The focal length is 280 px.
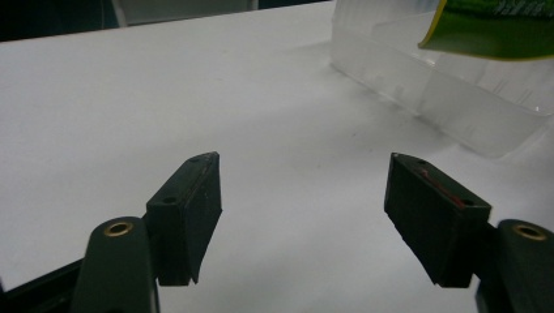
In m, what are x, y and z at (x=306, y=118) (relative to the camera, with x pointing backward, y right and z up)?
(-0.266, 0.027, 0.036)

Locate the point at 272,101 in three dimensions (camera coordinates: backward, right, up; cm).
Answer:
(-28.2, -0.5, 5.6)

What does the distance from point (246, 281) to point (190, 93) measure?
19.6cm

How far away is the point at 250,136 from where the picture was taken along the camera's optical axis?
0.793 feet

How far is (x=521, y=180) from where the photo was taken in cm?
22.7

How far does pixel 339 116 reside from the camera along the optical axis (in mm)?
271

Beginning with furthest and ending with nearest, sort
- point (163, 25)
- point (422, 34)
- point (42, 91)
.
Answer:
point (163, 25)
point (422, 34)
point (42, 91)

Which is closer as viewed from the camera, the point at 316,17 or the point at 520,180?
the point at 520,180

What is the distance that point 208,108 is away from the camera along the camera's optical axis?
0.266 m

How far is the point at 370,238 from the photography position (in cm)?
18.0

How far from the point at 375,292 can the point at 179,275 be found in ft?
0.401

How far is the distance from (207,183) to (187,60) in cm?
28.2

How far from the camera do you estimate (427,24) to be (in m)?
0.335

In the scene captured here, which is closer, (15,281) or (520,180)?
(15,281)

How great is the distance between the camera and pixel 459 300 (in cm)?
15.5

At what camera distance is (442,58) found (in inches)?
10.00

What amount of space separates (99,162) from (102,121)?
0.051 metres

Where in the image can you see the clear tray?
[451, 97]
